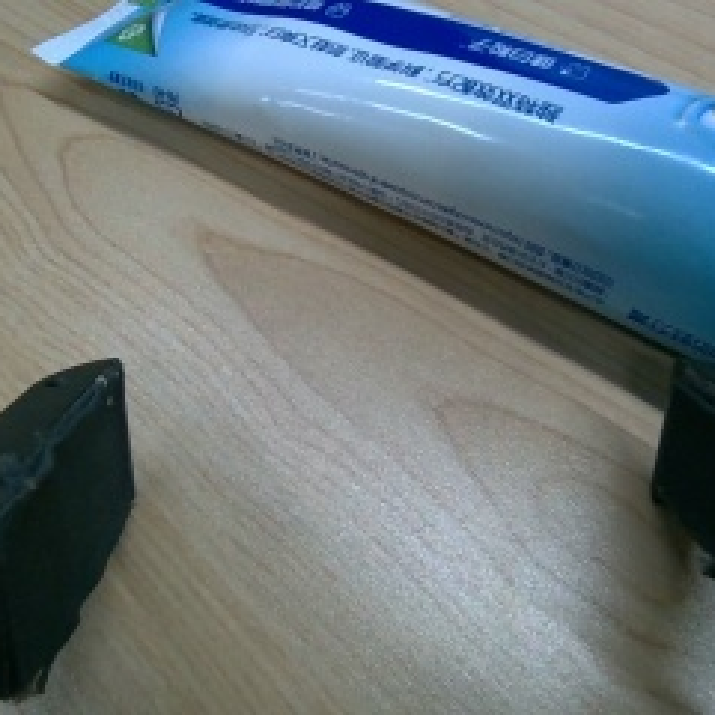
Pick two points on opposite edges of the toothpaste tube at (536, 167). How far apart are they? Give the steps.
Actual span ~ 3.5 cm
Opposite edges: (499, 260), (581, 59)
Apparent span = sqrt((581 - 499)**2 + (260 - 59)**2) = 217 px
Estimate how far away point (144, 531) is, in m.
0.100
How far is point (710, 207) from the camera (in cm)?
9.1
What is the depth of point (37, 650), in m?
0.065
